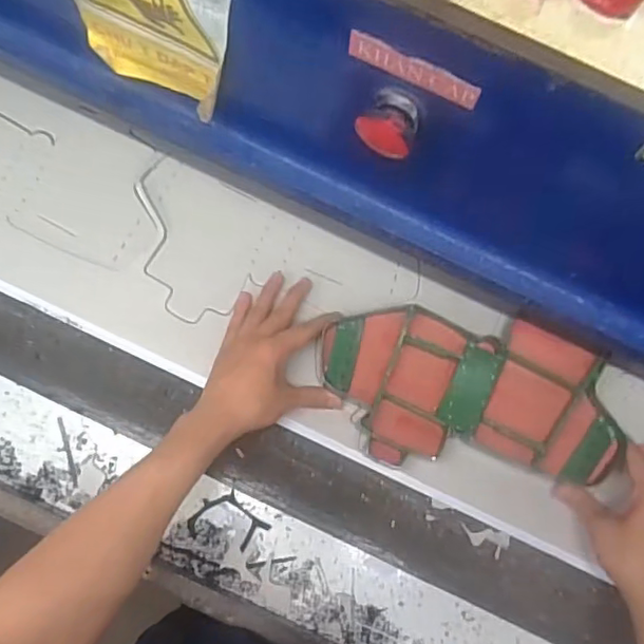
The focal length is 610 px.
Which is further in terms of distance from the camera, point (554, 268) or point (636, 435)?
point (636, 435)

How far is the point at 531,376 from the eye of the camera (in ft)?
1.977

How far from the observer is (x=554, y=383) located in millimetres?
600

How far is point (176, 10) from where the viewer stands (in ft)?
1.385

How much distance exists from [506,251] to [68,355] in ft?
1.373

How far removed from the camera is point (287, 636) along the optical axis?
54.8cm

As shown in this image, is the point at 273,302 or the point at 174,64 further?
the point at 273,302

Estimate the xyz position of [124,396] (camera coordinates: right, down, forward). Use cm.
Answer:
(-19.5, 7.7, 59.7)

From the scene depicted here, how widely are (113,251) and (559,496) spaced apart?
0.503 m

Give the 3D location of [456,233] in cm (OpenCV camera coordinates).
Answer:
(10.8, -6.6, 51.0)

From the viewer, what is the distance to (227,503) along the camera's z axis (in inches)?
23.56

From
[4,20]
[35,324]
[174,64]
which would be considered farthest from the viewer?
[35,324]

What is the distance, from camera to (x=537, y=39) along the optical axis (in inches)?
13.42

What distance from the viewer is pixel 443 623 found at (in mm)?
578

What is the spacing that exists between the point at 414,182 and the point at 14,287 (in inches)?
15.78

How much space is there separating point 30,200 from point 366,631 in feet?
1.809

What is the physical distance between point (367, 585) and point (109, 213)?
458 millimetres

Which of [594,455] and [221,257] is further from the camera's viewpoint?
[221,257]

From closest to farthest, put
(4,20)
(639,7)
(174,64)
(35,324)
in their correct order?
1. (639,7)
2. (174,64)
3. (4,20)
4. (35,324)

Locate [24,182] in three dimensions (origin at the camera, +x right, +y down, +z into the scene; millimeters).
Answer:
(-302, -135, 646)

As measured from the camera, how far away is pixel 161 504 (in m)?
0.455

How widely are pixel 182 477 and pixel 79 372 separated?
0.624ft

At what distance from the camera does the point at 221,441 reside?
51.6cm
